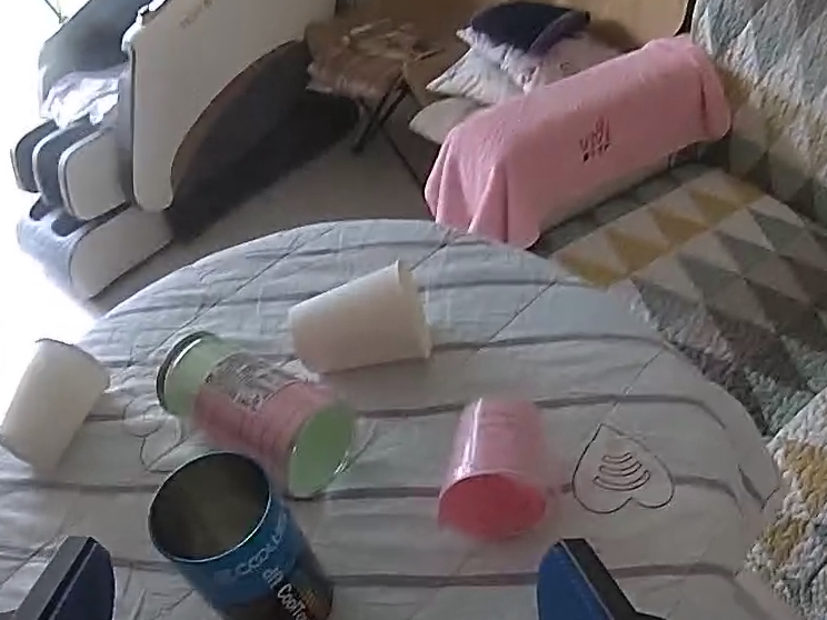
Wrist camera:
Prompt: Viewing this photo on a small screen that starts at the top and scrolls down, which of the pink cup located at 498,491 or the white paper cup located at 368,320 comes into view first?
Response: the white paper cup

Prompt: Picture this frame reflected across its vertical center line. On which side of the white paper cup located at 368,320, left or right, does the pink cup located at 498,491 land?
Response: left

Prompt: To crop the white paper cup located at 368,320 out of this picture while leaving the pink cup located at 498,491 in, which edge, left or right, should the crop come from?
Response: left

